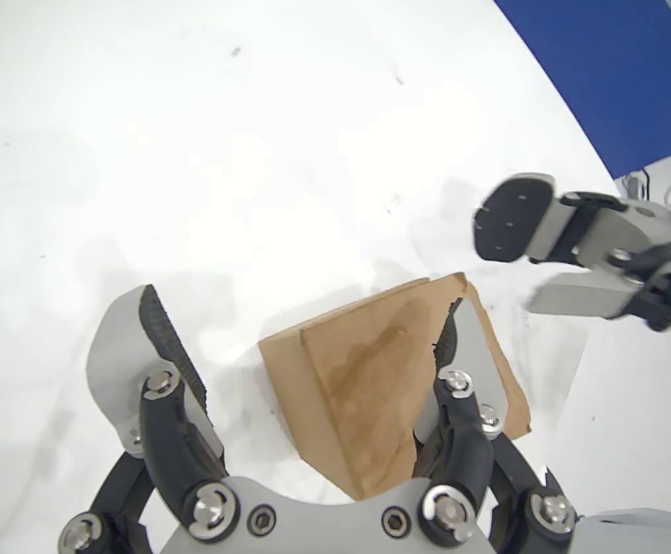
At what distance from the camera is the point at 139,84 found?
203mm

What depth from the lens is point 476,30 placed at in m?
0.414

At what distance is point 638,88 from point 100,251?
1072mm

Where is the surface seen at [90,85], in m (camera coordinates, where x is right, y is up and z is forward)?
(-0.150, 0.118, 0.189)

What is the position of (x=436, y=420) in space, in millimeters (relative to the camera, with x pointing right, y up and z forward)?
(27, -38, 81)

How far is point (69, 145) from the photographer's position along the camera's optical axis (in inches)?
6.91

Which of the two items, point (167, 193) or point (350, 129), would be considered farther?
point (350, 129)

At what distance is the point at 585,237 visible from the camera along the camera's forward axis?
196 millimetres

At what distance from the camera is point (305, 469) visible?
0.189m

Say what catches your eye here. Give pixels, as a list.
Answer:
- carton (364,381)

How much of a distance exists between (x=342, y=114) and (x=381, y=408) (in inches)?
9.50

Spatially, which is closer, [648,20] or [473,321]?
[473,321]

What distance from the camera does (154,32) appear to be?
8.53 inches

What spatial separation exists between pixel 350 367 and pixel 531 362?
0.873ft

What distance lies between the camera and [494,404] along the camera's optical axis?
84 millimetres

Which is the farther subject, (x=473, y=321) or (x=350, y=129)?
(x=350, y=129)

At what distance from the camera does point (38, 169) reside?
6.50 inches

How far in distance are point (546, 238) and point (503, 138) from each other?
23.7 centimetres
